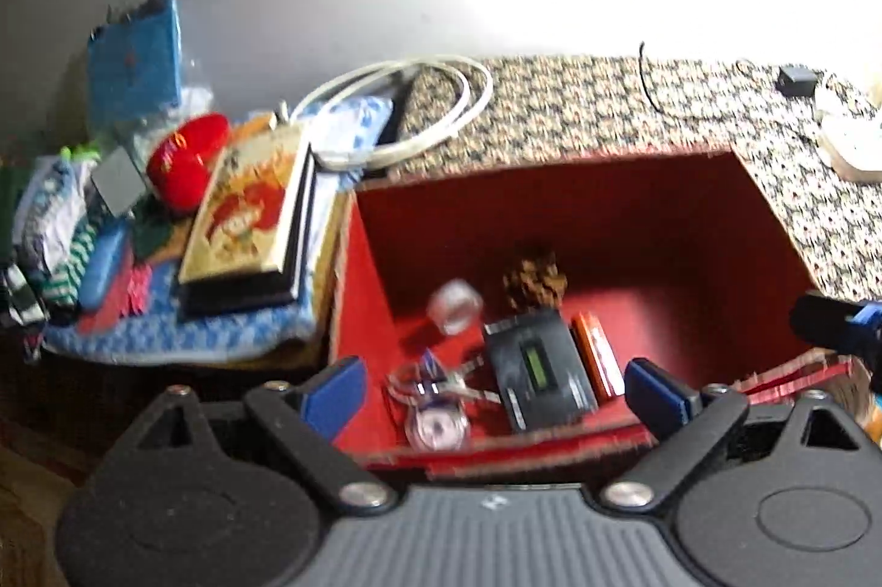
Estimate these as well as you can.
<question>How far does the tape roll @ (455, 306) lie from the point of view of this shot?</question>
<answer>The depth is 13.2 inches.</answer>
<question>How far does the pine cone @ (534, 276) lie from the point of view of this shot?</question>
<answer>The depth is 13.6 inches.</answer>
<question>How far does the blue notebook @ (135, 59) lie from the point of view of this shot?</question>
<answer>The depth is 19.2 inches.</answer>
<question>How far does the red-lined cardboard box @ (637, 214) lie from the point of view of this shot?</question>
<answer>The depth is 13.5 inches.</answer>
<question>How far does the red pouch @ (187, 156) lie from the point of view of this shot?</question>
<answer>The depth is 18.9 inches.</answer>
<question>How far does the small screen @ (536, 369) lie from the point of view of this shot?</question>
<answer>The depth is 12.4 inches.</answer>
